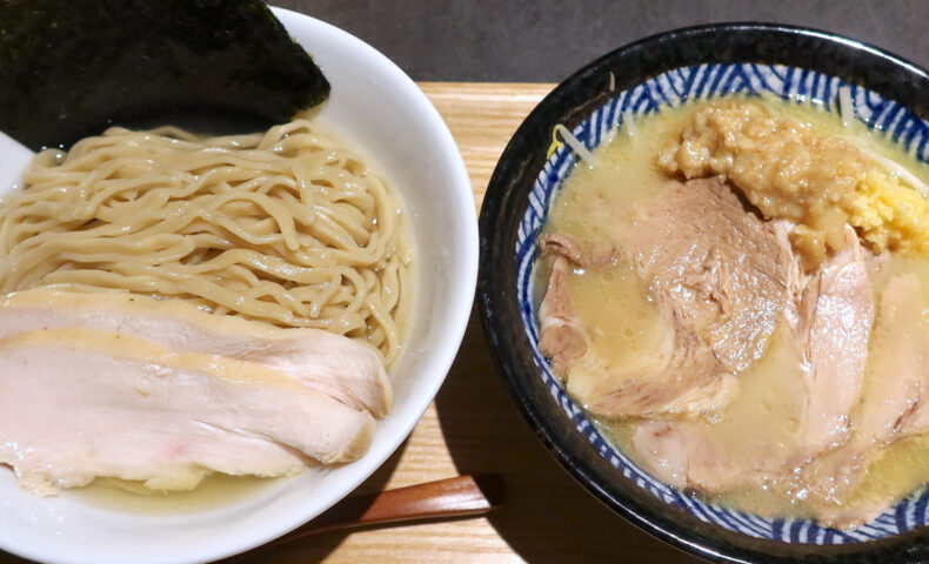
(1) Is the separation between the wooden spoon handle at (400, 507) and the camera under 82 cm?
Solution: yes
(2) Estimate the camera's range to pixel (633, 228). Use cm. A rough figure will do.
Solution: ~38 cm
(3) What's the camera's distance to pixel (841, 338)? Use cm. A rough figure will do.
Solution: ~36 cm
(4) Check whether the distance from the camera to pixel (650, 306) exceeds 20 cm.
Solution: yes
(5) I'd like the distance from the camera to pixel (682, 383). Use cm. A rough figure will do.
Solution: ~36 cm
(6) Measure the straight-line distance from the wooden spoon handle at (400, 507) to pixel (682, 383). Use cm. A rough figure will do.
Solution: ~12 cm
